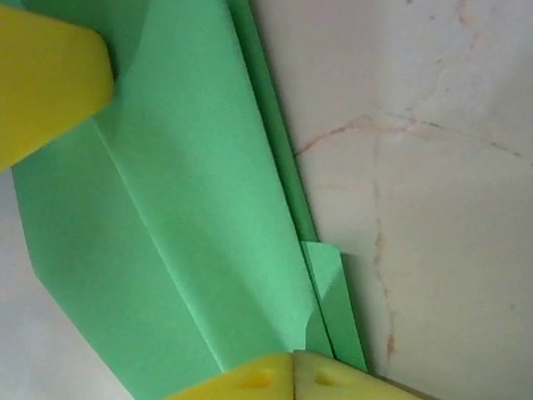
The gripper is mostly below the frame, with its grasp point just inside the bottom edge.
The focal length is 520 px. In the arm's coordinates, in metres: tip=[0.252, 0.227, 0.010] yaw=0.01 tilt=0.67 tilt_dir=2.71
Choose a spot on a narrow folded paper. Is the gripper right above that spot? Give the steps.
Narrow folded paper: pixel (172, 182)
Going straight down, the gripper lands at: (300, 377)
Gap right in the image ≈ -0.030 m
Gap up in the image ≈ 0.033 m
Image right, in the arm's axes = (cos(yaw), sin(yaw)) = (cos(0.01), sin(0.01)) = (1.000, 0.010)
Image up, in the arm's axes = (-sin(yaw), cos(yaw)) = (-0.010, 1.000)
Move = gap right × image right + gap up × image up = -0.030 × (1.000, 0.010) + 0.033 × (-0.010, 1.000) = (-0.030, 0.033) m
New position = tip + move = (0.252, 0.227) + (-0.030, 0.033) = (0.222, 0.260) m
Distance to move = √((-0.030)² + 0.033²) = 0.045 m
Lined up (within 0.02 m)? 0.045 ≥ 0.02, so no
